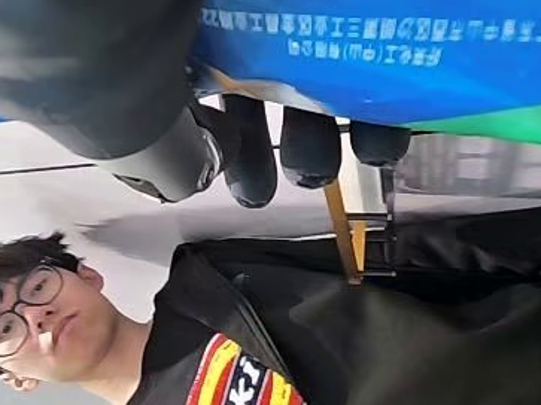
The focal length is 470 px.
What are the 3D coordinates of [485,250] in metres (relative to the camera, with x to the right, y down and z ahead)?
(0.203, 0.046, 0.448)

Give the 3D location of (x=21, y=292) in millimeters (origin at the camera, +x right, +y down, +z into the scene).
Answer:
(-287, 104, 543)

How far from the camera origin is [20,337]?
52.4 cm

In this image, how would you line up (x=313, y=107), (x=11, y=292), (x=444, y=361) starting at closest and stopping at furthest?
(x=313, y=107)
(x=444, y=361)
(x=11, y=292)

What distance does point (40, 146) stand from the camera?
523 millimetres

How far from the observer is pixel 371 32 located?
8.2 cm

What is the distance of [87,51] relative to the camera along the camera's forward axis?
0.063 metres

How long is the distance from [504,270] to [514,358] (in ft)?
0.298

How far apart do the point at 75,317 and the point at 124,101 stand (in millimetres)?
541

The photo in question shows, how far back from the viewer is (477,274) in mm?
454

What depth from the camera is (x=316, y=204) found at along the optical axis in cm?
51.4

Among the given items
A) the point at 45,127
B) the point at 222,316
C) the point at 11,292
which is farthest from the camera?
the point at 11,292

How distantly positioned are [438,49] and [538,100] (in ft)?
0.084

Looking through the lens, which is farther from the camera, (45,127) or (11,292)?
(11,292)

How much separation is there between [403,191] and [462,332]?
14.4 cm

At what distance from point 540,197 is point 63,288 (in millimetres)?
524

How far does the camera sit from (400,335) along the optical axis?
0.411 m

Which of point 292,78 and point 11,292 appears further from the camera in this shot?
point 11,292

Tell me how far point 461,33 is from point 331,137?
42 millimetres

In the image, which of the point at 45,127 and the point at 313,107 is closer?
the point at 45,127

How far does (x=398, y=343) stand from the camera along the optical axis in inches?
16.07

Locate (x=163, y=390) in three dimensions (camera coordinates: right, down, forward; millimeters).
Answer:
(-113, 199, 499)

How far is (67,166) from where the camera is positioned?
54.4 centimetres
